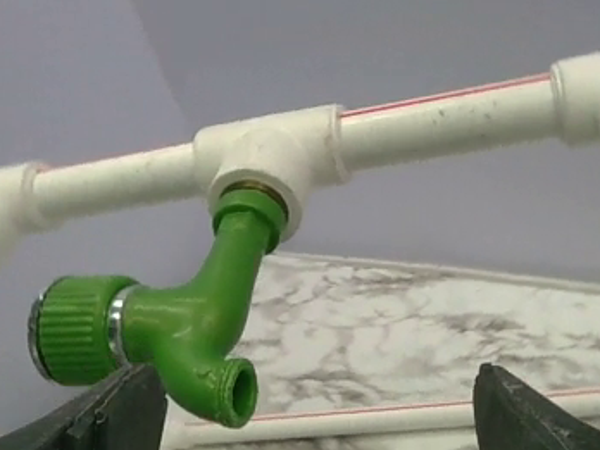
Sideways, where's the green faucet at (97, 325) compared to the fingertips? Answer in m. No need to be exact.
0.07 m to the left

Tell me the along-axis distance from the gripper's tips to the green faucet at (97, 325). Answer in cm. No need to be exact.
5 cm

